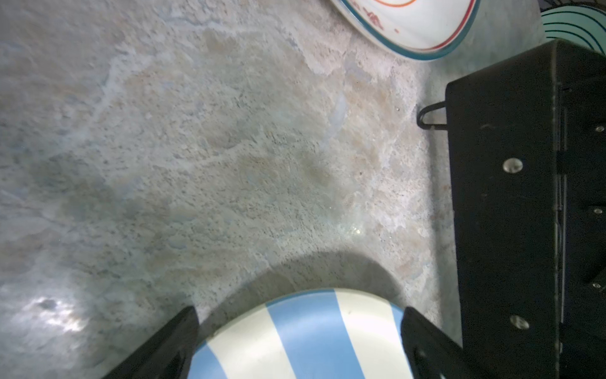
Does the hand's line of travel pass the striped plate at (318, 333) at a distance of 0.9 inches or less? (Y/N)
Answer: N.
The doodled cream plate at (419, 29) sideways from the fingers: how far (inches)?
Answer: Right: 3.4 inches.
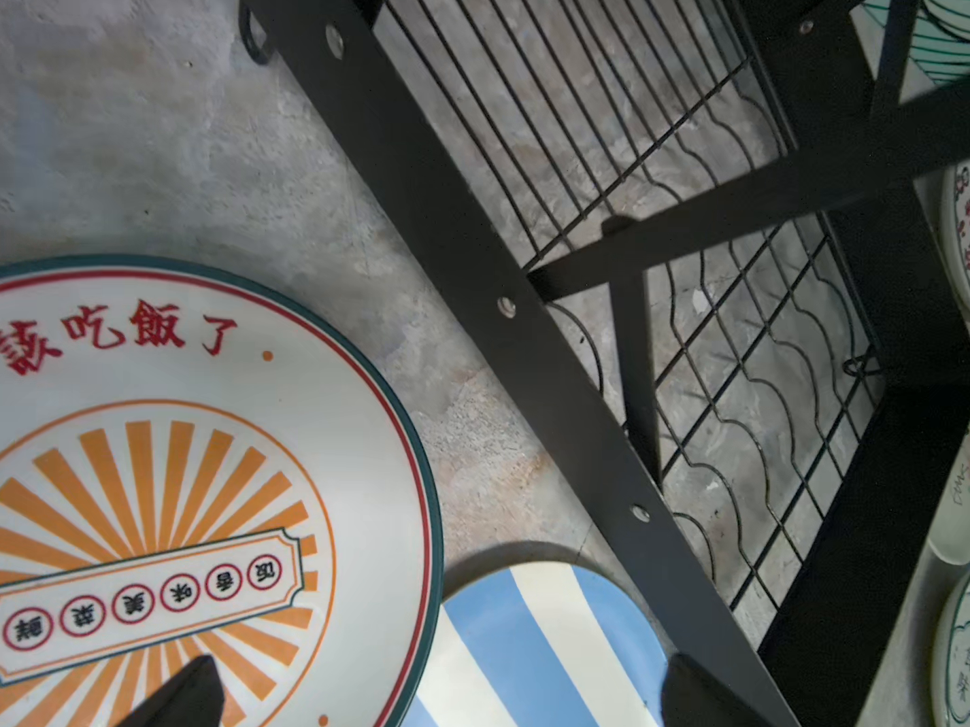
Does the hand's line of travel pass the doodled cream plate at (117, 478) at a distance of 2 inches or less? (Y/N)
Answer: N.
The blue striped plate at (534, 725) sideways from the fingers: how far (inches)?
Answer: Right: 1.9 inches.
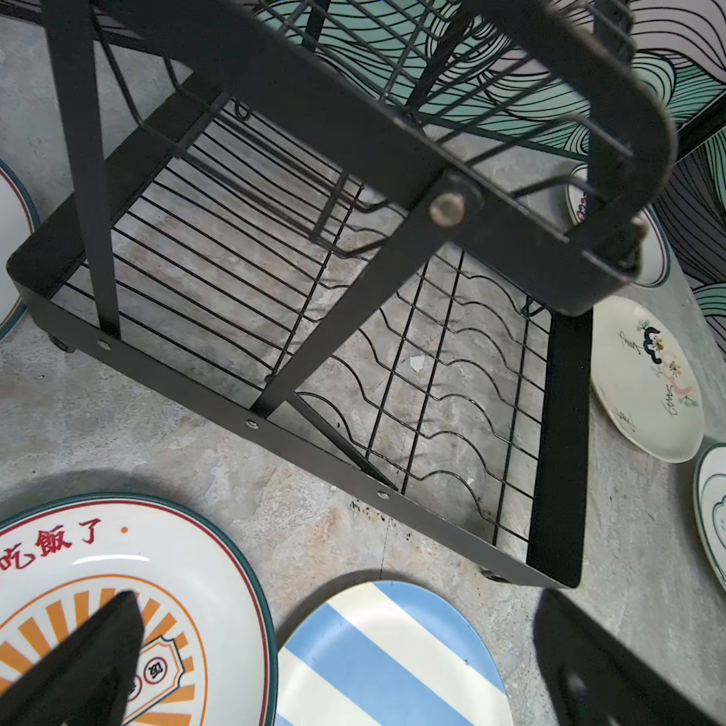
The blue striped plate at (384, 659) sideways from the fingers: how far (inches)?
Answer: Right: 1.4 inches.
